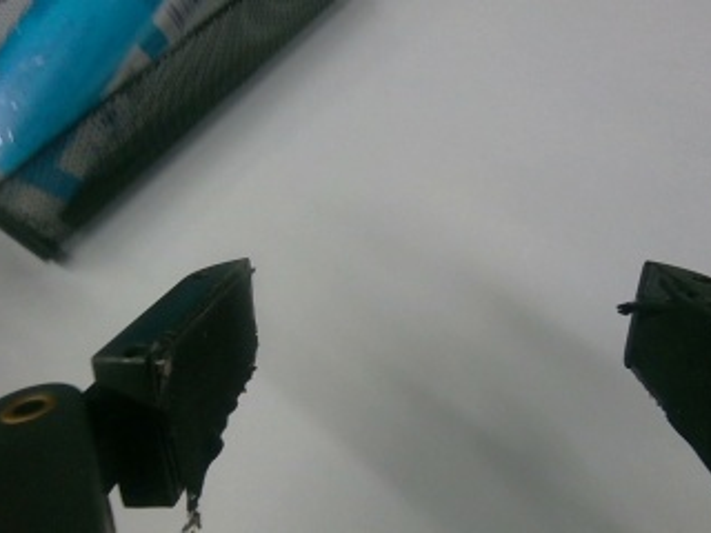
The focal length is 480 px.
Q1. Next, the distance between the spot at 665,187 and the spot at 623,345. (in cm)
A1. Approx. 9.7 cm.

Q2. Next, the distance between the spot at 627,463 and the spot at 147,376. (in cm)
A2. Approx. 19.0 cm.

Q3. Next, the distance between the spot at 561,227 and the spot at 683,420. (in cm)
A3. Approx. 18.0 cm.

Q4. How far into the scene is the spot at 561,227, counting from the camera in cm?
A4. Approx. 24.1 cm.

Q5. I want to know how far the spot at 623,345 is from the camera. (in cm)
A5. Approx. 20.6 cm.

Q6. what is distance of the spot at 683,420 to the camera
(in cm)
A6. Approx. 7.6 cm.

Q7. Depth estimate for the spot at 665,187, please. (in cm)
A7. Approx. 24.3 cm.

